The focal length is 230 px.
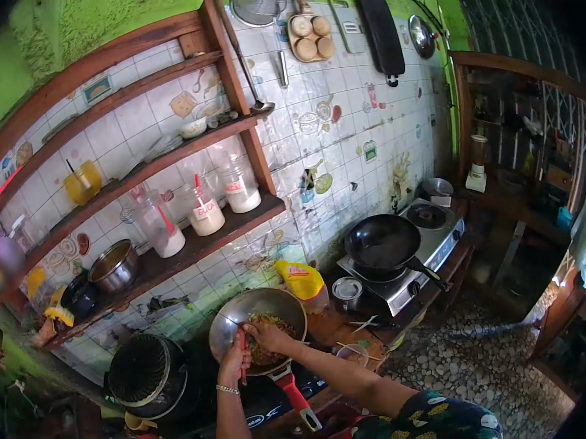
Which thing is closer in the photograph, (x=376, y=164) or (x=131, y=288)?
(x=131, y=288)

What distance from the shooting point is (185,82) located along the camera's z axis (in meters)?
0.48

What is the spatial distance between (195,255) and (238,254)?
0.867ft

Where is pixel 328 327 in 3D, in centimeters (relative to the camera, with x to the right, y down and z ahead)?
(15.0, 44.3, 84.5)

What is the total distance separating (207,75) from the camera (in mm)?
504

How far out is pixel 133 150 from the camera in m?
0.46

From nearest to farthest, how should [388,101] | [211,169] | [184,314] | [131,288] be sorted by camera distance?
1. [131,288]
2. [211,169]
3. [184,314]
4. [388,101]

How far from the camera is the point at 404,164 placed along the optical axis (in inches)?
45.39

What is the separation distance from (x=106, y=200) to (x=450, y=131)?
2.13 m

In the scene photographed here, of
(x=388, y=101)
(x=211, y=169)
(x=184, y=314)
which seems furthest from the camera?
(x=388, y=101)

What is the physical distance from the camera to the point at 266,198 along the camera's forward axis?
24.55 inches

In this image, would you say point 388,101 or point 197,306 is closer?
point 197,306

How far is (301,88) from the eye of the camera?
0.68m

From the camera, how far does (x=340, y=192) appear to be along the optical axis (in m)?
0.94

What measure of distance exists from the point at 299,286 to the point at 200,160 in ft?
1.93

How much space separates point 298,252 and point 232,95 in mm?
642

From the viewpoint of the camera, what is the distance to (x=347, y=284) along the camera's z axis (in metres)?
0.87

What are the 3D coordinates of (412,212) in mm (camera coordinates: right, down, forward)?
(656, -40, 1108)

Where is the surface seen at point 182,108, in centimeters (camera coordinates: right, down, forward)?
(-29.5, -30.7, 50.8)

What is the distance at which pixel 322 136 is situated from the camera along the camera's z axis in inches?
31.27

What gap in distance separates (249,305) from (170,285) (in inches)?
11.76

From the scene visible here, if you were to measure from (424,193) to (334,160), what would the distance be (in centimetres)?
76.9

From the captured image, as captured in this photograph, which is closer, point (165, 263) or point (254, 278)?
point (165, 263)
